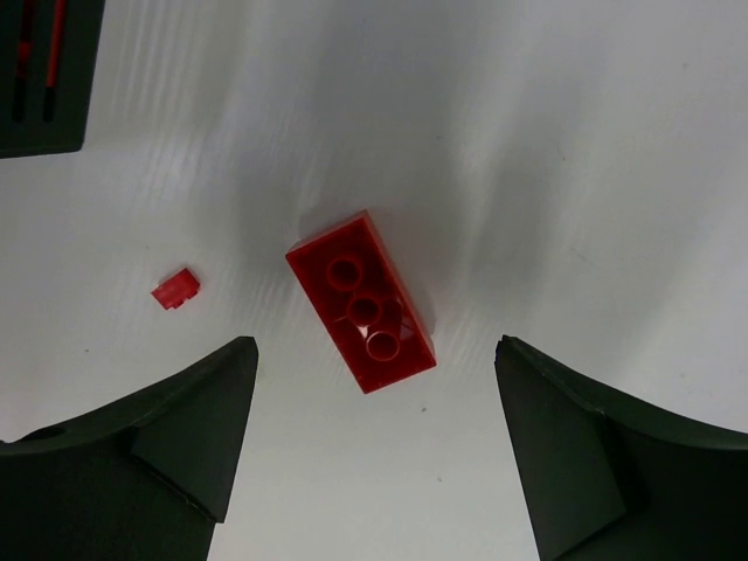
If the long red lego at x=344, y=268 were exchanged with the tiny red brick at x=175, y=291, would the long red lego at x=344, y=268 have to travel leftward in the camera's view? yes
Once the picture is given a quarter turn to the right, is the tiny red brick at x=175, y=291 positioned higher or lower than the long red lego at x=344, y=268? higher
